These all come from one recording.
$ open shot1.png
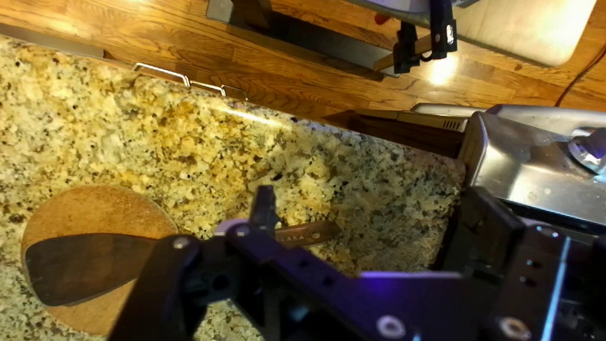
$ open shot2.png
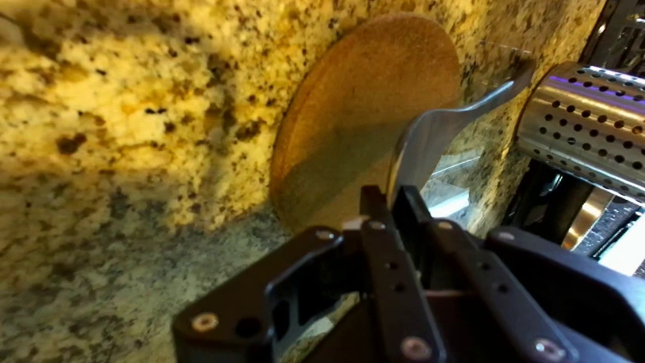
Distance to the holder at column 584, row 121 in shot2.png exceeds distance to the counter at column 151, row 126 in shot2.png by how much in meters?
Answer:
0.22
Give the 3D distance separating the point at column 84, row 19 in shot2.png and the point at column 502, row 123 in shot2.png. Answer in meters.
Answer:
0.39
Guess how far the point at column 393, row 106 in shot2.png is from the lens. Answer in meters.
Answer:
0.25
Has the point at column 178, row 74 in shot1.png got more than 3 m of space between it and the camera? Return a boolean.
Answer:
False
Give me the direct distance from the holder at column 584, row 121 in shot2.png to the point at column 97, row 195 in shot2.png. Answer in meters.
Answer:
0.43
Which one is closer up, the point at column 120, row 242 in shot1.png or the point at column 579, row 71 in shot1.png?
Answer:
point at column 120, row 242 in shot1.png
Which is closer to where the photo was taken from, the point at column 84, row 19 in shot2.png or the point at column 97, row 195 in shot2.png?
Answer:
point at column 84, row 19 in shot2.png
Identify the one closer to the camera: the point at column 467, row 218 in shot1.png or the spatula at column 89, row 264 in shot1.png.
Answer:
point at column 467, row 218 in shot1.png
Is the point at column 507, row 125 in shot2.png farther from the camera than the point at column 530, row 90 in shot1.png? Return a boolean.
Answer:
False
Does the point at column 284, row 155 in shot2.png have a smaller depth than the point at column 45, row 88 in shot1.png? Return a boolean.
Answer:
True
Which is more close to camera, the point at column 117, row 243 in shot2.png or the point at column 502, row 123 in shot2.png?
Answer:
point at column 117, row 243 in shot2.png
